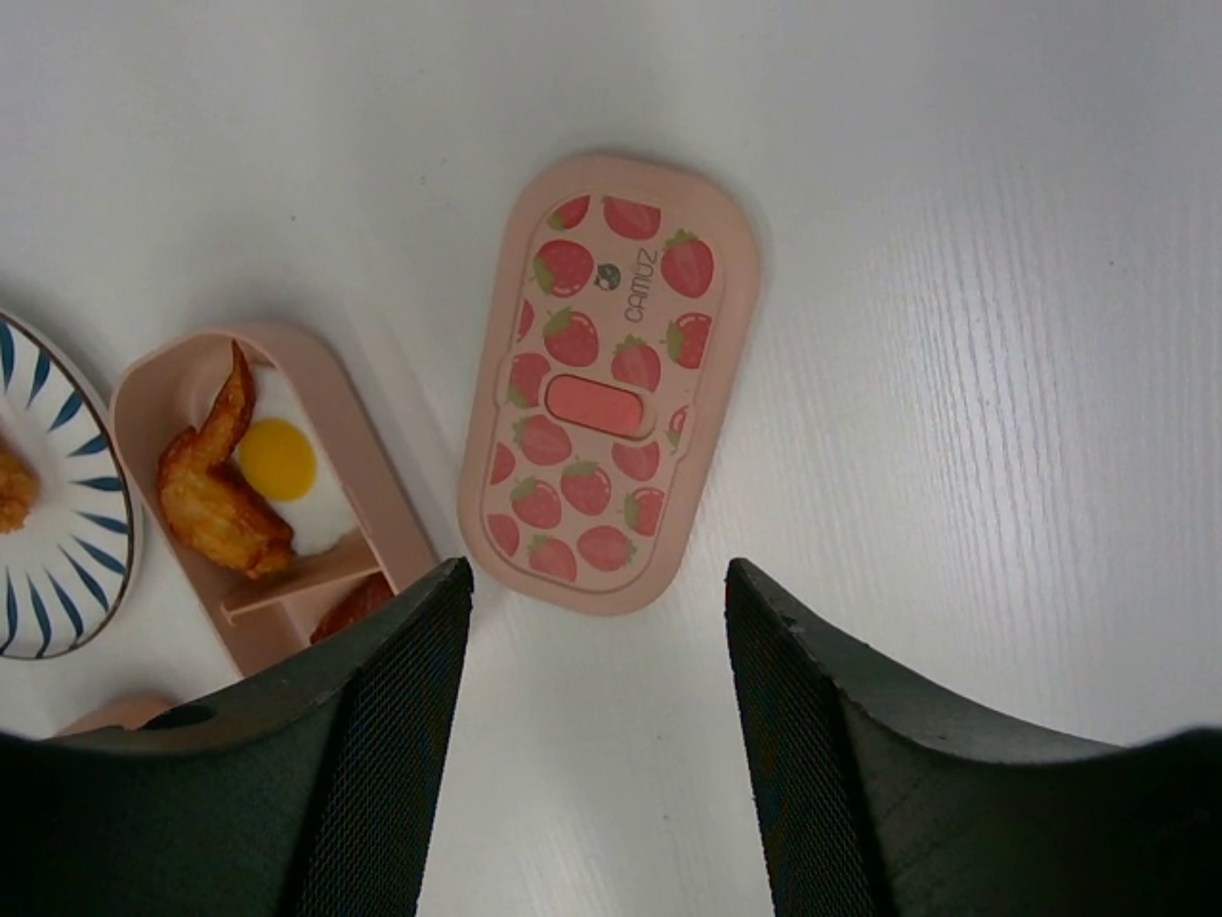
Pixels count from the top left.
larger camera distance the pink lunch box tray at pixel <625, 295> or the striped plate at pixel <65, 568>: The striped plate.
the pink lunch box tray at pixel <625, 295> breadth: 10.2 cm.
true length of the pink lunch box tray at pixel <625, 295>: 18.6 cm.
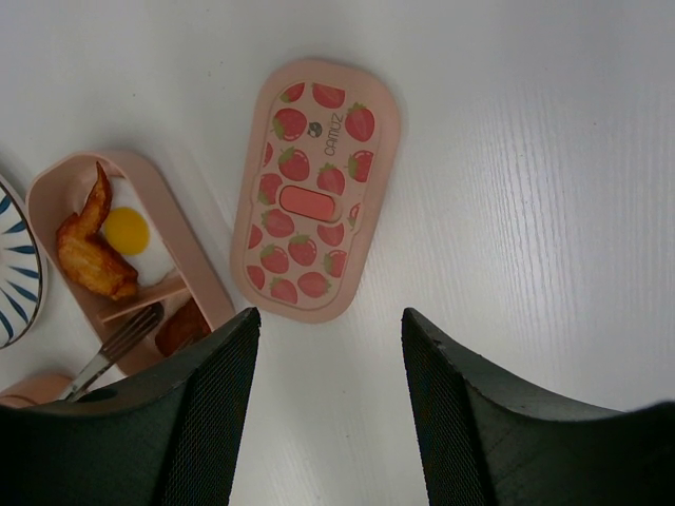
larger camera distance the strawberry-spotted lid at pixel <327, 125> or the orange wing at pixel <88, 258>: The orange wing.
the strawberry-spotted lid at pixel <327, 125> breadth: 10.1 cm.
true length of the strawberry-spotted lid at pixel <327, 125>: 18.7 cm.
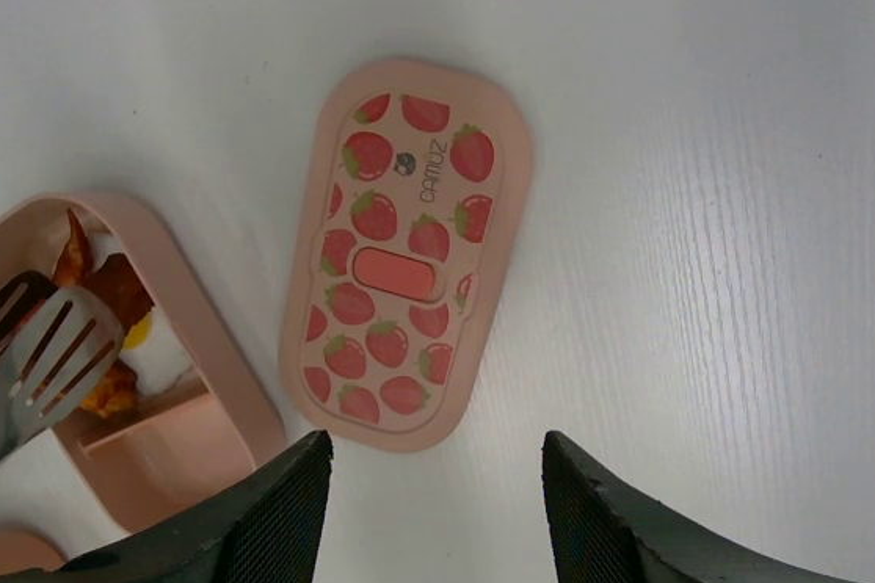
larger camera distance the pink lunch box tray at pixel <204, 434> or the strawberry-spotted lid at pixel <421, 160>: The pink lunch box tray.
